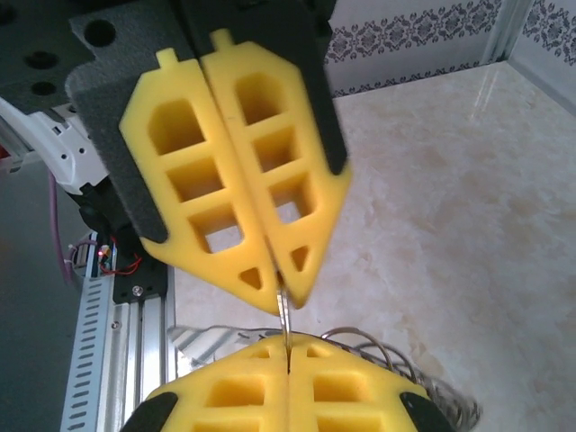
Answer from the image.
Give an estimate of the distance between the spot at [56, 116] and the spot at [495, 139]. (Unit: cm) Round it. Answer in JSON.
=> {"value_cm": 64}
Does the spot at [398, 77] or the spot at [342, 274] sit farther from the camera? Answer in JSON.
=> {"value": "spot at [398, 77]"}
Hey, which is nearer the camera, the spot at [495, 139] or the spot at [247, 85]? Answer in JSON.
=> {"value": "spot at [247, 85]"}
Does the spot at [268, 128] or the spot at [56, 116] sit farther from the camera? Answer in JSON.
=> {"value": "spot at [56, 116]"}
